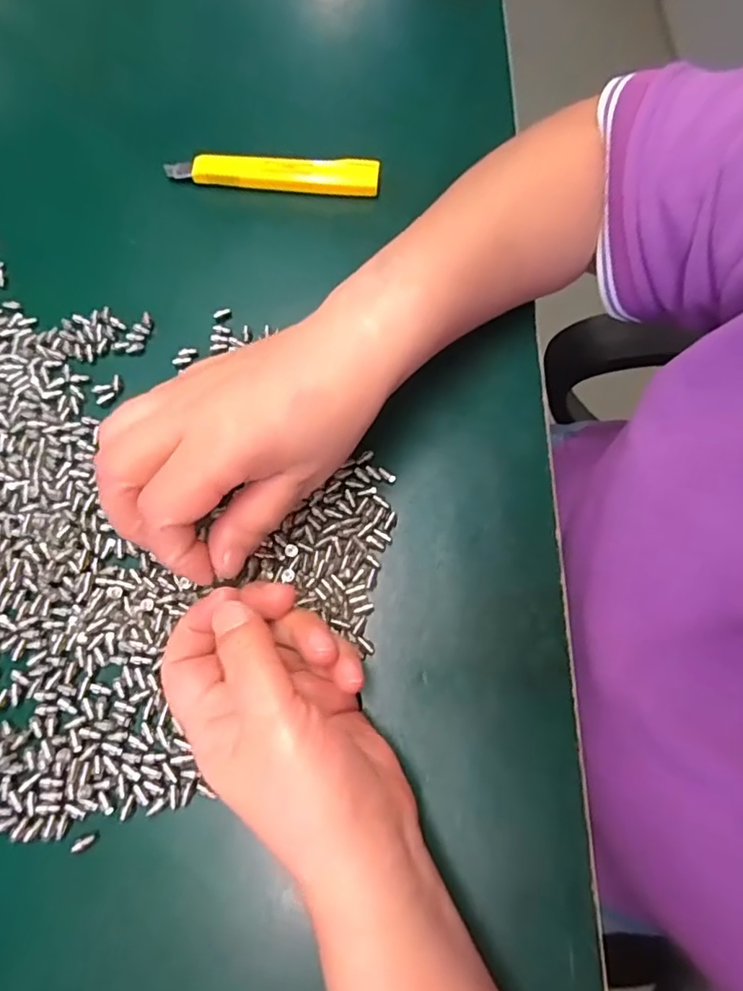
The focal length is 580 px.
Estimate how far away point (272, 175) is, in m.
0.35
